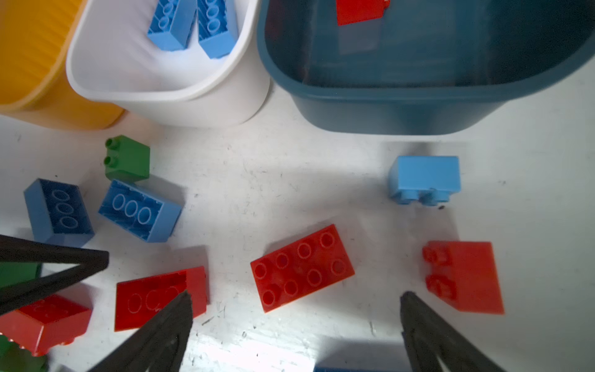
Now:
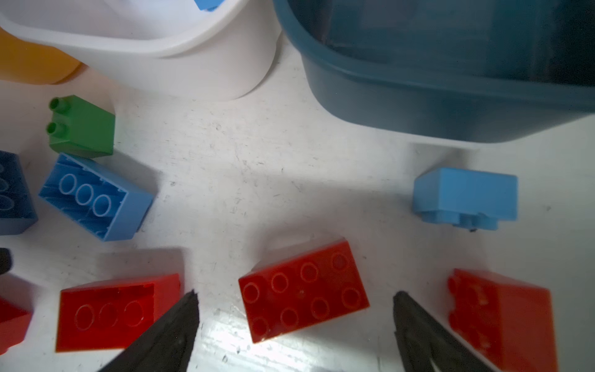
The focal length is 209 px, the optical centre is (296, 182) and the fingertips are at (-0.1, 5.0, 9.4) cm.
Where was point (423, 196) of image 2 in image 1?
[392, 182]
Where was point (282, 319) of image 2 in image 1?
[285, 289]
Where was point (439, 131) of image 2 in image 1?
[404, 130]
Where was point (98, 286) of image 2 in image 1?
[144, 277]
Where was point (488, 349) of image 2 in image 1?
[449, 296]
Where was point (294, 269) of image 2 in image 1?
[293, 249]
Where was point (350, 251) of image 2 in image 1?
[336, 231]
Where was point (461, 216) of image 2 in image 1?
[419, 193]
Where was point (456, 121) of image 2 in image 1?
[415, 120]
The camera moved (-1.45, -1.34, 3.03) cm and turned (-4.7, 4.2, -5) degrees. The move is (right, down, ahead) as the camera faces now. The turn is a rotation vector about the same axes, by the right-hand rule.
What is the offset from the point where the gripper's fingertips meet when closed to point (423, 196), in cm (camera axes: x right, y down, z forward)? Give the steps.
Match in image 1: (392, 182)
Lens distortion: small
Without the rotation = (392, 182) rotated by (4.7, -4.2, 5) degrees = (375, 173)
Parallax in x = 375 - 423 = -48 px
Pixels from centre = 375 - 296 = 79 px
Depth = (focal length * move right - pixels from centre * move ahead) / parallax = (209 * (-1.45) - 79 * 3.03) / (-48) = (-303.05 - 239.37) / (-48) = -542.42 / (-48) = 11.3 cm
Right of the camera = (x - centre x) * depth / focal length = (423 - 296) * 11.3 / 209 = 6.9 cm
Down from the camera = (y - centre y) * depth / focal length = (196 - 182) * 11.3 / 209 = 0.8 cm
Offset = (right, down, depth) - fingertips = (6.9, 0.8, 11.3) - (-0.1, 5.0, 9.4) = (7.0, -4.2, 1.9) cm
Between the fingers? no
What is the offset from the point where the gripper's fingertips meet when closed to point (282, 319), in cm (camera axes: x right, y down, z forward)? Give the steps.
Match in image 1: (285, 289)
Lens distortion: small
Without the rotation = (285, 289) rotated by (4.7, -4.2, 5) degrees = (262, 267)
Parallax in y = 267 - 319 = -52 px
Pixels from centre = 267 - 182 = 85 px
Depth = (focal length * move down - pixels from centre * move ahead) / parallax = (209 * (-1.34) - 85 * 3.03) / (-52) = (-280.06 - 257.55) / (-52) = -537.61 / (-52) = 10.3 cm
Right of the camera: about -0.7 cm
Down from the camera: about 6.3 cm
Offset = (right, down, depth) - fingertips = (-0.7, 6.3, 10.3) - (-0.1, 5.0, 9.4) = (-0.6, 1.3, 0.9) cm
Between the fingers? maybe
